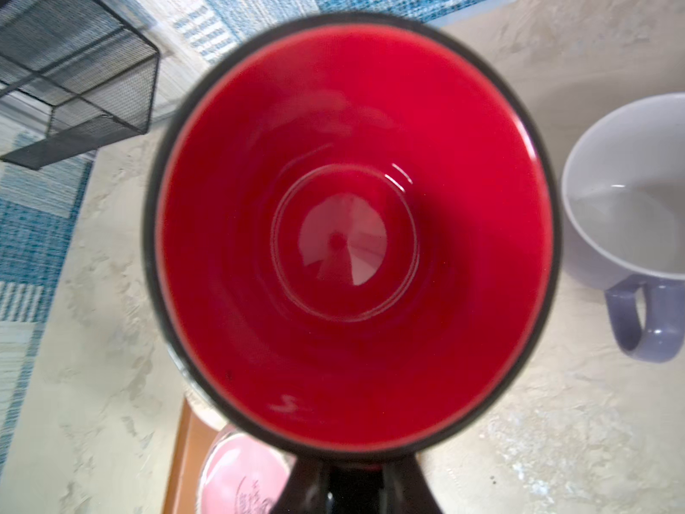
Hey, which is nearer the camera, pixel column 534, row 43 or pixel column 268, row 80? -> The nearer one is pixel column 268, row 80.
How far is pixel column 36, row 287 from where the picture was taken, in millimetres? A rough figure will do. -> About 610 millimetres from the camera.
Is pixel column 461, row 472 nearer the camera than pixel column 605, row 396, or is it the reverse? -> Pixel column 605, row 396 is the nearer one.
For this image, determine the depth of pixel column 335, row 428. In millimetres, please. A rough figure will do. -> Maybe 66 millimetres.
